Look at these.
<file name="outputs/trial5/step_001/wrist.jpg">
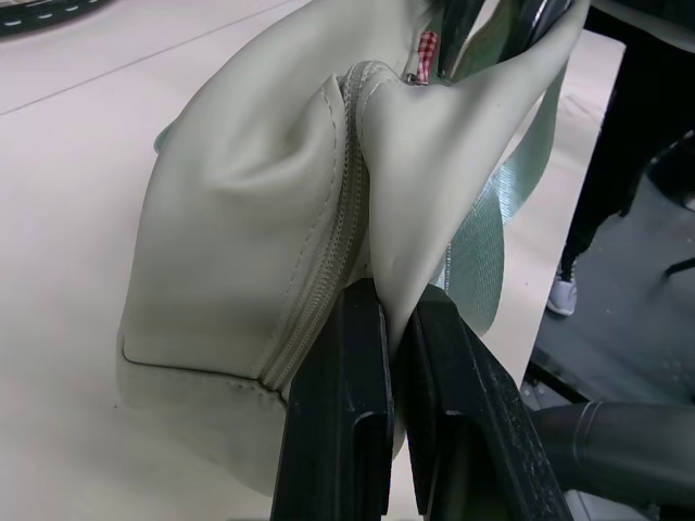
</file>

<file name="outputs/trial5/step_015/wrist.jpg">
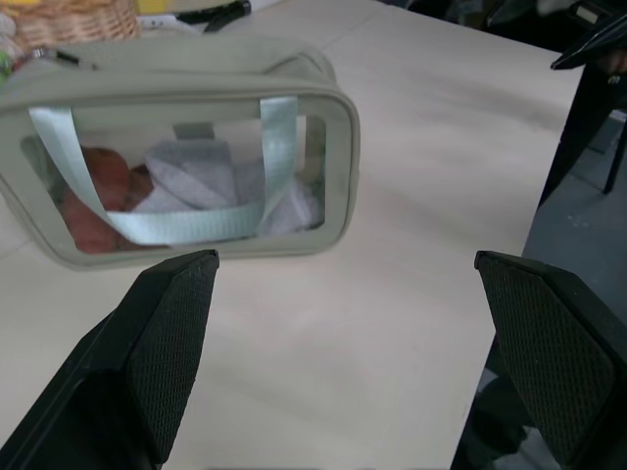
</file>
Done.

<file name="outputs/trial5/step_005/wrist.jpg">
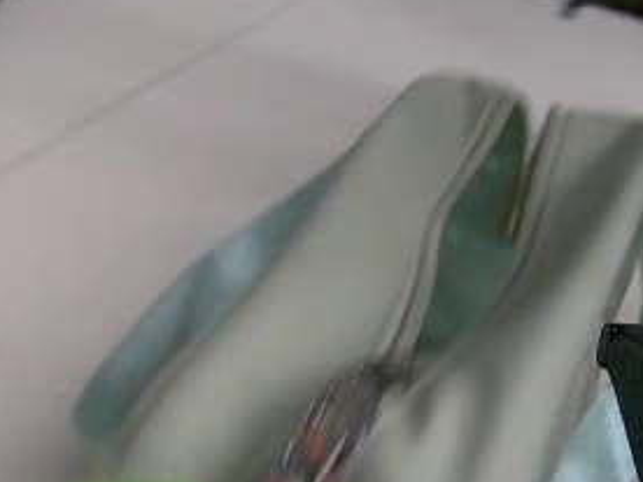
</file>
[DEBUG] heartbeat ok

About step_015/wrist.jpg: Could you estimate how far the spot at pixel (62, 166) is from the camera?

243 millimeters.

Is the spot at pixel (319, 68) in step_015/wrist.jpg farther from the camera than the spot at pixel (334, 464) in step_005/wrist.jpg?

Yes.

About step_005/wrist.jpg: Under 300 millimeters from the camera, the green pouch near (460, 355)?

Yes.

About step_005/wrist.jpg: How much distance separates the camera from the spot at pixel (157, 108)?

542 millimeters.

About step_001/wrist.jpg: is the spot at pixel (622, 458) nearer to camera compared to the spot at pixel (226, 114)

No.

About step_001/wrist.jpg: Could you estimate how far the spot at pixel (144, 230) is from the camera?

98 millimeters.

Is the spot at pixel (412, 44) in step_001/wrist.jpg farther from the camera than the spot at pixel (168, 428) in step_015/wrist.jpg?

Yes.

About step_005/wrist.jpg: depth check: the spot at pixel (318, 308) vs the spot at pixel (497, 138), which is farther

The spot at pixel (497, 138).

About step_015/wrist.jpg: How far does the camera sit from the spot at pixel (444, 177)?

413 millimeters.

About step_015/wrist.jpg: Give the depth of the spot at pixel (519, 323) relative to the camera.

83 millimeters.

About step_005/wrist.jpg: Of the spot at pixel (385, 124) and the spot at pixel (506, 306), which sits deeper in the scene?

The spot at pixel (385, 124).

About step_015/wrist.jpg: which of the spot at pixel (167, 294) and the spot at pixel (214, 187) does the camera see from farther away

The spot at pixel (214, 187).

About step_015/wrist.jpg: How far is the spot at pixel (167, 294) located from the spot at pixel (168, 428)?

25 millimeters.

